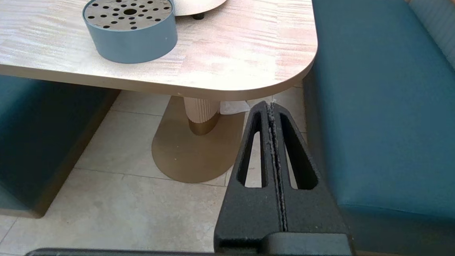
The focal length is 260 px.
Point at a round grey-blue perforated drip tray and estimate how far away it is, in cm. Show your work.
Location: (128, 14)
Edge pixels: (90, 32), (174, 19)
Apparent size = √((174 - 90)² + (32 - 19)²) = 85 px
Real size ≈ 11.2 cm
Depth = focal length × real size / apparent size = 260 × 11.2 / 85 = 34.3 cm
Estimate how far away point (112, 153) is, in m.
1.11
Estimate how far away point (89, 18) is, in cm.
33.9
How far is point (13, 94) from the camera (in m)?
0.72
